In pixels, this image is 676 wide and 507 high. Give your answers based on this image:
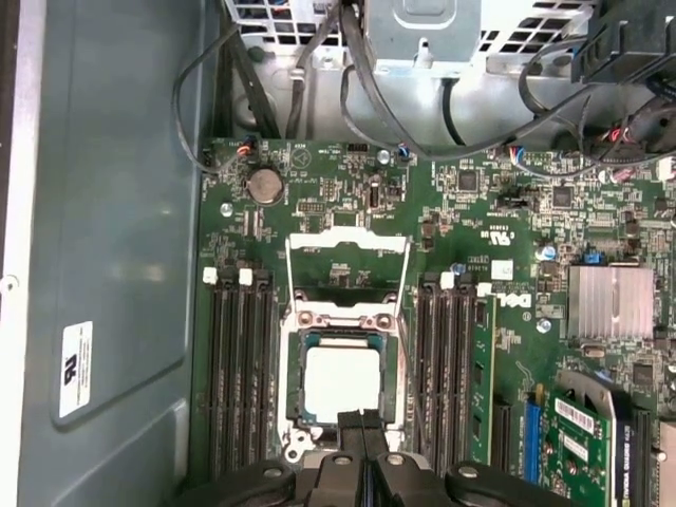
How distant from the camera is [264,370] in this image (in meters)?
0.249

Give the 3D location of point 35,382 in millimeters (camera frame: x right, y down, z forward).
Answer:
(-90, 38, 125)

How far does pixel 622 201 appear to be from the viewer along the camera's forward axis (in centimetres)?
25.4

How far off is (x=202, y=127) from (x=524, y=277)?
0.708 ft

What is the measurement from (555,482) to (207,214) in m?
0.246

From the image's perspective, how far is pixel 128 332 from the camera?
0.180 m

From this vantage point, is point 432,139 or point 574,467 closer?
point 574,467

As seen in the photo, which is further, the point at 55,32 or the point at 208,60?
the point at 208,60

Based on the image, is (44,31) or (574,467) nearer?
(44,31)

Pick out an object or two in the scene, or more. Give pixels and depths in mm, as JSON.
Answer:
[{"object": "case wall", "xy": [115, 211], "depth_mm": 166}, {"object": "socket", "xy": [343, 314], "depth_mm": 244}, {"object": "green motherboard", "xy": [348, 201], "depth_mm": 255}, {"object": "cpu", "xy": [339, 382], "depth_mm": 243}]

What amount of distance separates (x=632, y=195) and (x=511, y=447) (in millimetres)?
170

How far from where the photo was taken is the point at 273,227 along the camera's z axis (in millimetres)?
255

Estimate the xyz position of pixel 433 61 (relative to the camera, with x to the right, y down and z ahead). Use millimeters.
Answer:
(41, -83, 175)

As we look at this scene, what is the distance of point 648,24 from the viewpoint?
18.0cm

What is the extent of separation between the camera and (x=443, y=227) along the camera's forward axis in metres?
0.254

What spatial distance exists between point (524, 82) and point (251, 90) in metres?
0.165

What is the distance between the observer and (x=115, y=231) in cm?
16.7

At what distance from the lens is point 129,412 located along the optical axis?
0.596 feet
